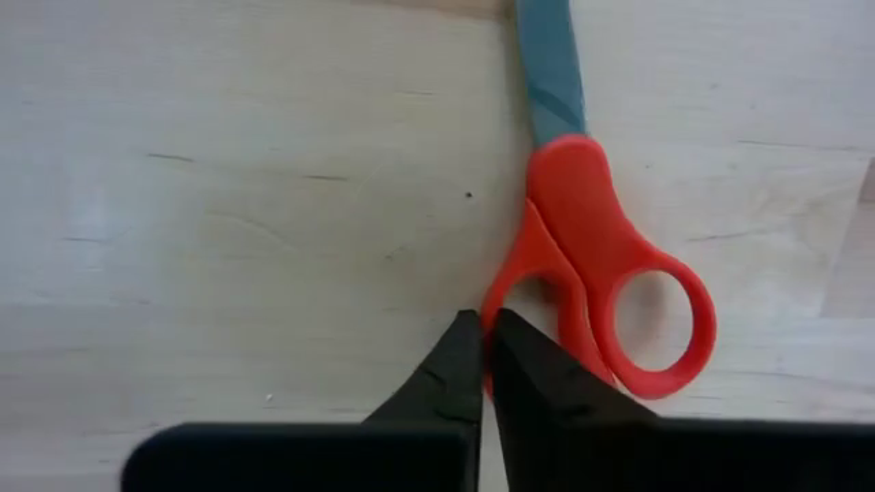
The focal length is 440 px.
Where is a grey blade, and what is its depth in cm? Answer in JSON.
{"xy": [544, 32], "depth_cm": 8.8}
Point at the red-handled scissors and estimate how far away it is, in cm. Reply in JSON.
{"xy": [581, 248], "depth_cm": 9.8}
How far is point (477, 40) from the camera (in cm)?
8.8
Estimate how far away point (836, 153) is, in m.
0.10
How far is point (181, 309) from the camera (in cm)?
9.7
